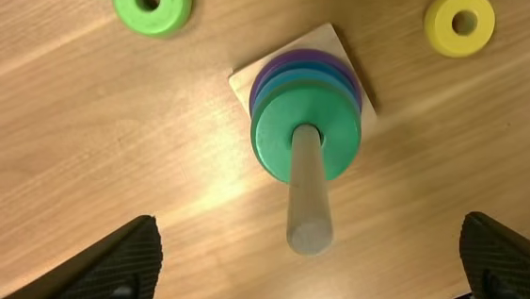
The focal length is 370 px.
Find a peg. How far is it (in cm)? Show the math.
Pixel: (310, 195)
Edge pixels: (289, 189), (327, 189)
Apparent span = 327 - 289 = 38 px
Physical span ≈ 1.3 cm
Distance = focal length · physical span / apparent span = 370 · 1.3 / 38 = 12.7 cm
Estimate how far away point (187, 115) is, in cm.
28.9
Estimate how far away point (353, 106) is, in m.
0.194
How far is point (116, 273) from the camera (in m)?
0.064
